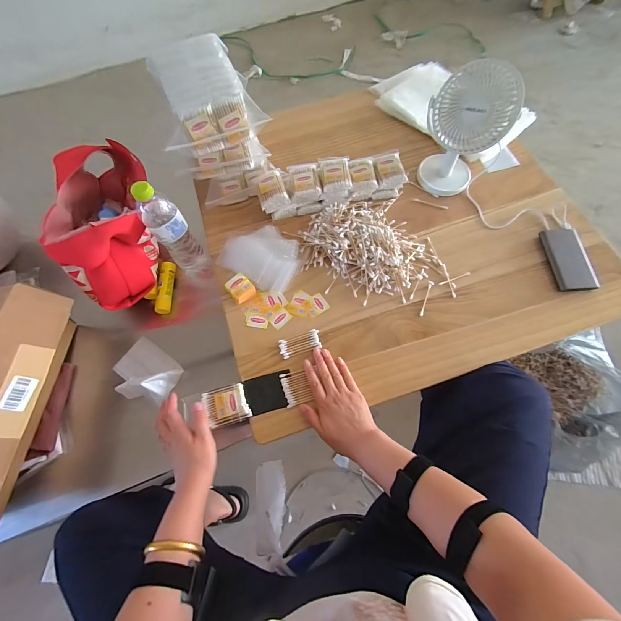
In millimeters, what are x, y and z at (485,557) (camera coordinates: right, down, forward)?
(158, 223, 273)

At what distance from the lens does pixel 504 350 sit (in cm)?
53.7

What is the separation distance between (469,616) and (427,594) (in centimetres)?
2.7

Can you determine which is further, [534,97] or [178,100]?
[534,97]

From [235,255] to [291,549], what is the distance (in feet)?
1.76

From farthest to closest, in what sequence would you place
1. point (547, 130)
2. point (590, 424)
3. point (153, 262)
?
point (547, 130), point (590, 424), point (153, 262)

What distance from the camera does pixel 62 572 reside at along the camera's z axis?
17.74 inches

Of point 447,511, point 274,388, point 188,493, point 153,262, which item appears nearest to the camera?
point 447,511

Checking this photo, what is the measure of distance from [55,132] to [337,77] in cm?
155.5

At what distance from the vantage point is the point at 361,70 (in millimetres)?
1736

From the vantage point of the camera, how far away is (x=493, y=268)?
0.61m

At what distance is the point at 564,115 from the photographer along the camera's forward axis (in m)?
1.58

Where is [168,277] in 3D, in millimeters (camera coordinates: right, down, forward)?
(-310, -73, 660)

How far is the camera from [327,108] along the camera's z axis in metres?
0.81

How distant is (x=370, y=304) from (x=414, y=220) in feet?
0.75

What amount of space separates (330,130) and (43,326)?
752mm

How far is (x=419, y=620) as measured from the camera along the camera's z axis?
0.21 meters

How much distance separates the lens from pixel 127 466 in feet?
2.09

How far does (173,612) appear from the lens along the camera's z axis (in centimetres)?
29.8

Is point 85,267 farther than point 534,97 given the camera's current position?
No

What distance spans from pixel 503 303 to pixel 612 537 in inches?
35.91

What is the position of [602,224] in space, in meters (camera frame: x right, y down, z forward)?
(1.294, -0.382, 1.339)

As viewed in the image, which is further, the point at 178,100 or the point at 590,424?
the point at 590,424
